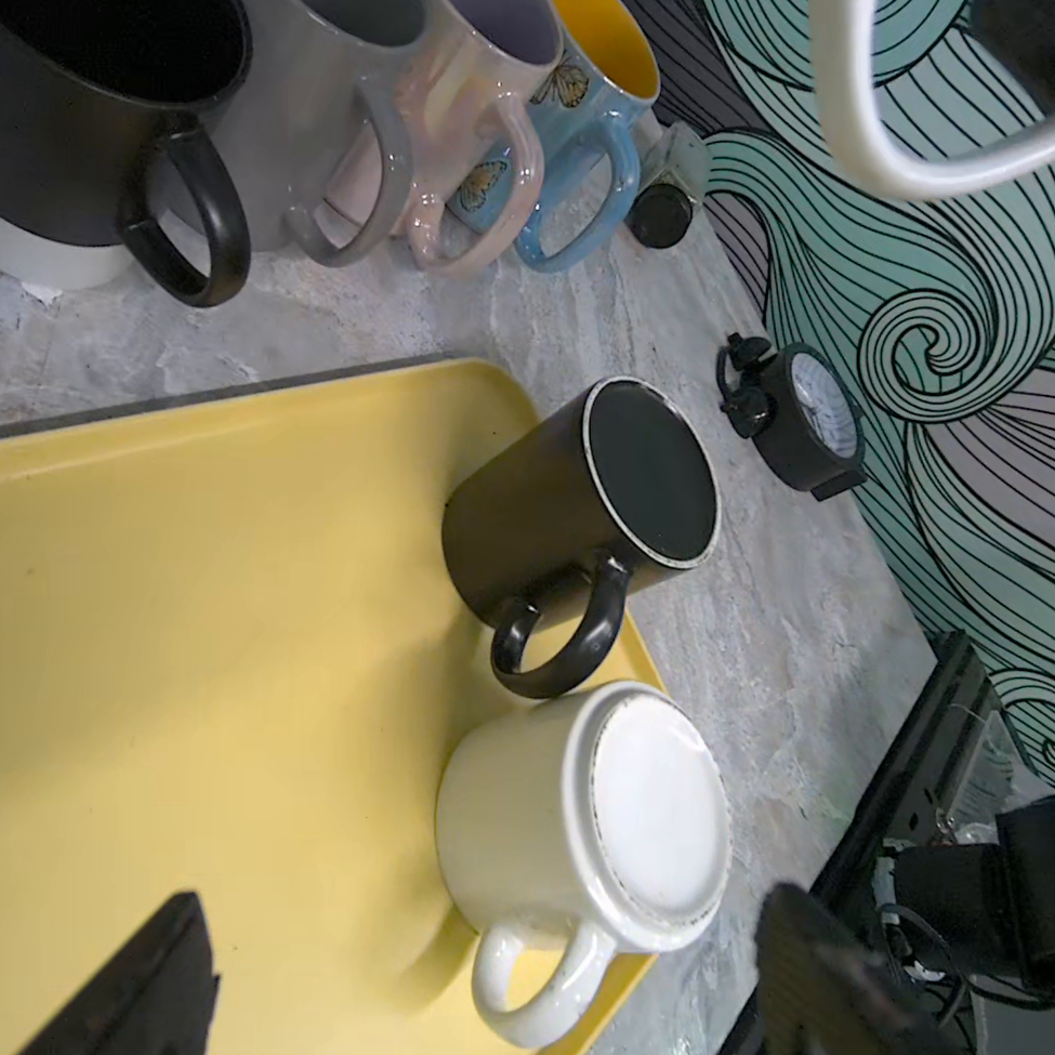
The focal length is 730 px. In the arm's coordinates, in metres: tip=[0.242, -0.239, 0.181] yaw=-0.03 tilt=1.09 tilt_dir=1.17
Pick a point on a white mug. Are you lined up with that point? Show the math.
White mug: at (579, 792)
Going straight down, the gripper lands at: (146, 933)
Error right in the image ~ 0.107 m
Error up in the image ~ 0.036 m
Image right, in the arm's axes = (cos(yaw), sin(yaw)) = (cos(-0.03), sin(-0.03)) = (1.000, -0.030)
Image up, in the arm's axes = (-sin(yaw), cos(yaw)) = (0.030, 1.000)
Move = error right * image right + error up * image up = 0.107 * (1.000, -0.030) + 0.036 * (0.030, 1.000) = (0.108, 0.033) m
Goal = tip + move = (0.242, -0.239) + (0.108, 0.033) = (0.350, -0.206) m
Length of the move = sqrt(0.108**2 + 0.033**2) = 0.113 m
Lined up (within 0.02 m)? 0.113 >= 0.02, so no
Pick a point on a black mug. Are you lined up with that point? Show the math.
Black mug: at (587, 513)
Going straight down, the gripper lands at: (146, 933)
Error right in the image ~ 0.109 m
Error up in the image ~ 0.127 m
Image right, in the arm's axes = (cos(yaw), sin(yaw)) = (cos(-0.03), sin(-0.03)) = (1.000, -0.030)
Image up, in the arm's axes = (-sin(yaw), cos(yaw)) = (0.030, 1.000)
Move = error right * image right + error up * image up = 0.109 * (1.000, -0.030) + 0.127 * (0.030, 1.000) = (0.113, 0.124) m
Goal = tip + move = (0.242, -0.239) + (0.113, 0.124) = (0.355, -0.115) m
Length of the move = sqrt(0.113**2 + 0.124**2) = 0.168 m
Lined up (within 0.02 m)? 0.168 >= 0.02, so no
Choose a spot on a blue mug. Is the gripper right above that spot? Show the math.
Blue mug: at (601, 89)
Going straight down, the gripper lands at: (146, 933)
Error right in the image ~ 0.115 m
Error up in the image ~ 0.336 m
Image right, in the arm's axes = (cos(yaw), sin(yaw)) = (cos(-0.03), sin(-0.03)) = (1.000, -0.030)
Image up, in the arm's axes = (-sin(yaw), cos(yaw)) = (0.030, 1.000)
Move = error right * image right + error up * image up = 0.115 * (1.000, -0.030) + 0.336 * (0.030, 1.000) = (0.125, 0.333) m
Goal = tip + move = (0.242, -0.239) + (0.125, 0.333) = (0.367, 0.094) m
Length of the move = sqrt(0.125**2 + 0.333**2) = 0.356 m
Lined up (within 0.02 m)? 0.356 >= 0.02, so no
